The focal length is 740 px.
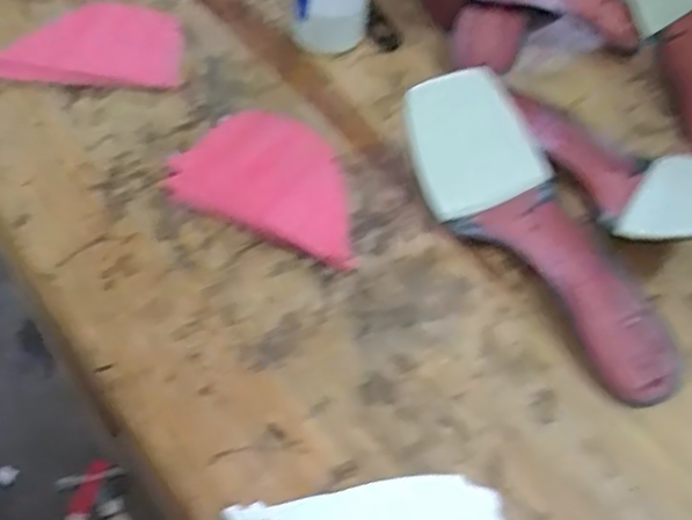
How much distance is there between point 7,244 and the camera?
48.9cm

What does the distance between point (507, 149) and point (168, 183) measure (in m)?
0.238

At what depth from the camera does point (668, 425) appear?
1.432 feet

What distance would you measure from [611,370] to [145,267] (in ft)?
0.987

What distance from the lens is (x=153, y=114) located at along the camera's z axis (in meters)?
0.554

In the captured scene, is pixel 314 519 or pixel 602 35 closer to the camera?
pixel 314 519

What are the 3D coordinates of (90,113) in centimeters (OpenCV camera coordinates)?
(-19.2, -11.0, 55.3)

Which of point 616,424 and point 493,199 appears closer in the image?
point 616,424

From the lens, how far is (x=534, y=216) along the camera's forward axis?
51.0 centimetres

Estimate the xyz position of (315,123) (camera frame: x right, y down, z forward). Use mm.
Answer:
(-23, -104, 564)

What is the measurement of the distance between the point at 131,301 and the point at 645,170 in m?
0.377

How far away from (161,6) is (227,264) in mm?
280

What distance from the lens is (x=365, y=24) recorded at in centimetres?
61.4

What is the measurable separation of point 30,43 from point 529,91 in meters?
0.400

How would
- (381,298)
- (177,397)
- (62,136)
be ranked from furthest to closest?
(62,136) → (381,298) → (177,397)

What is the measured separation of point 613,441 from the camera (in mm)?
429

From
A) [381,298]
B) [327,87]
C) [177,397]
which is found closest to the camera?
[177,397]

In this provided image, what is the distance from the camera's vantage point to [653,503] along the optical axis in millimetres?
408

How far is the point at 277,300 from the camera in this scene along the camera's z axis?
470 mm

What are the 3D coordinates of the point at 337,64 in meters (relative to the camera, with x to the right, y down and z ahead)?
(-0.007, -0.160, 0.604)

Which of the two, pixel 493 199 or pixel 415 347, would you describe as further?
pixel 493 199

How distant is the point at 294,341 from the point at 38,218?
196mm

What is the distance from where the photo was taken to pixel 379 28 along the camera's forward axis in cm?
62.3
